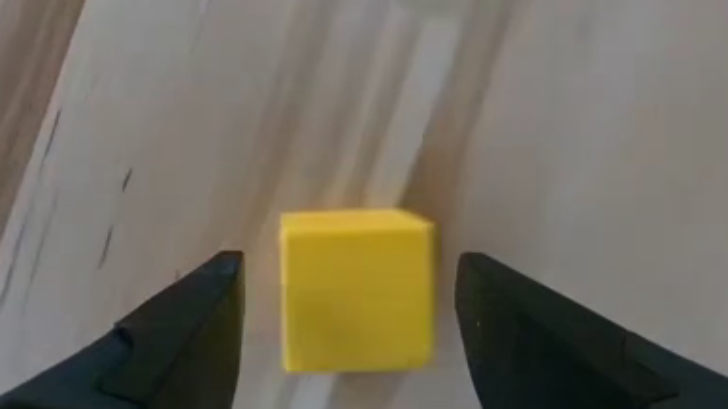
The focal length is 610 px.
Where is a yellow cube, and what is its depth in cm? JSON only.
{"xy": [355, 291], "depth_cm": 12.5}
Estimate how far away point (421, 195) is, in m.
0.154
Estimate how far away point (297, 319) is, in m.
0.125
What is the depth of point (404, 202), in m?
0.154
